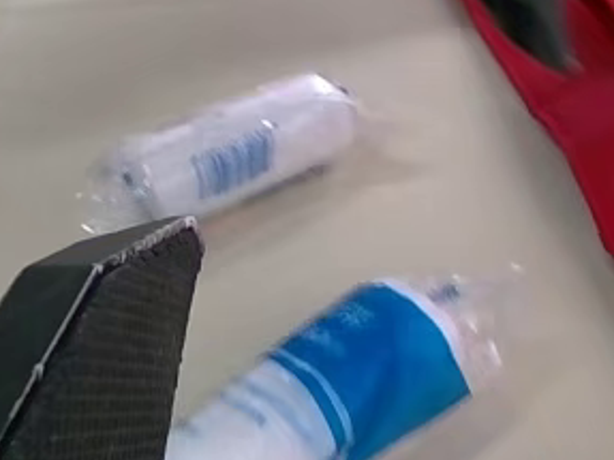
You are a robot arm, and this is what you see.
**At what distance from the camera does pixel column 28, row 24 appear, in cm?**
Approx. 33.7 cm

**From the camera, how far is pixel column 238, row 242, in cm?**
Approx. 24.7 cm

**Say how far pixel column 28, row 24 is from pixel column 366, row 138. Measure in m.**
Approx. 0.152 m

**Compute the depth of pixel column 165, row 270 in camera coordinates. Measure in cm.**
Approx. 9.5 cm

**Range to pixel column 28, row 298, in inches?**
Approx. 3.0 in

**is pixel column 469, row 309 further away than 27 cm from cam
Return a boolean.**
False

